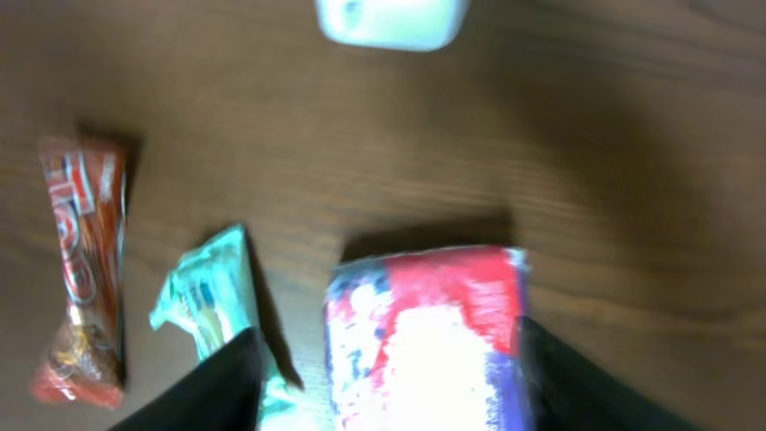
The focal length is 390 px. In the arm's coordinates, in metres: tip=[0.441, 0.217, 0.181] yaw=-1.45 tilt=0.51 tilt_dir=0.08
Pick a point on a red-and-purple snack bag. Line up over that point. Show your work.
Red-and-purple snack bag: at (424, 309)
Going straight down, the gripper lands at: (375, 294)
Error right in the image ~ 0.027 m
Error up in the image ~ -0.008 m
Image right, in the arm's axes = (cos(yaw), sin(yaw)) = (cos(-1.45), sin(-1.45)) = (0.121, -0.993)
Image up, in the arm's axes = (-sin(yaw), cos(yaw)) = (0.993, 0.121)
Move = error right * image right + error up * image up = 0.027 * (0.121, -0.993) + (-0.008) * (0.993, 0.121) = (-0.005, -0.028) m
Goal = tip + move = (0.441, 0.217) + (-0.005, -0.028) = (0.436, 0.189) m
Length of the move = sqrt((-0.005)**2 + (-0.028)**2) = 0.028 m
Lined up already (within 0.02 m)? 0.028 >= 0.02, so no
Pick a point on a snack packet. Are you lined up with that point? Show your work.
Snack packet: at (84, 162)
Going straight down, the gripper lands at: (375, 294)
Error right in the image ~ -0.191 m
Error up in the image ~ 0.081 m
Image right, in the arm's axes = (cos(yaw), sin(yaw)) = (cos(-1.45), sin(-1.45)) = (0.121, -0.993)
Image up, in the arm's axes = (-sin(yaw), cos(yaw)) = (0.993, 0.121)
Move = error right * image right + error up * image up = -0.191 * (0.121, -0.993) + 0.081 * (0.993, 0.121) = (0.057, 0.199) m
Goal = tip + move = (0.441, 0.217) + (0.057, 0.199) = (0.498, 0.416) m
Length of the move = sqrt(0.057**2 + 0.199**2) = 0.207 m
Lined up (within 0.02 m)? 0.207 >= 0.02, so no
